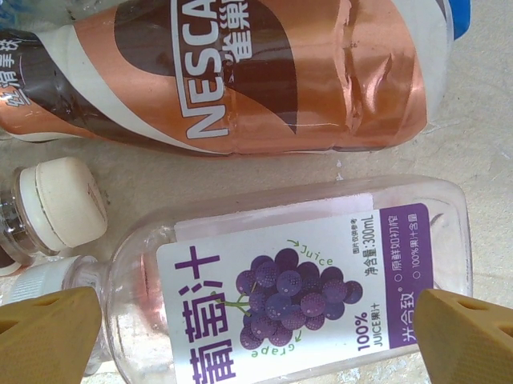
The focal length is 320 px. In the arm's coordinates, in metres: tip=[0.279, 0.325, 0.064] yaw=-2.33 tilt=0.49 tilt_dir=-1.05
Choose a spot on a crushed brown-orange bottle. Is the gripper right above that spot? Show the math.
Crushed brown-orange bottle: pixel (264, 72)
Spot straight below the gripper: (254, 296)
Offset right in the picture ≈ 0.000 m
Offset up in the picture ≈ 0.065 m
Picture right, in the arm's axes = (cos(yaw), sin(yaw)) = (cos(-2.33), sin(-2.33)) = (-0.688, -0.725)
Picture up, in the arm's axes = (-sin(yaw), cos(yaw)) = (0.725, -0.688)
Move = offset right × picture right + offset up × picture up = 0.000 × (-0.688, -0.725) + 0.065 × (0.725, -0.688) = (0.047, -0.045) m
Goal = tip + move = (0.279, 0.325) + (0.047, -0.045) = (0.326, 0.280) m
Length of the move = √(0.047² + (-0.045)²) = 0.065 m
Lined up (within 0.02 m)? 0.065 ≥ 0.02, so no
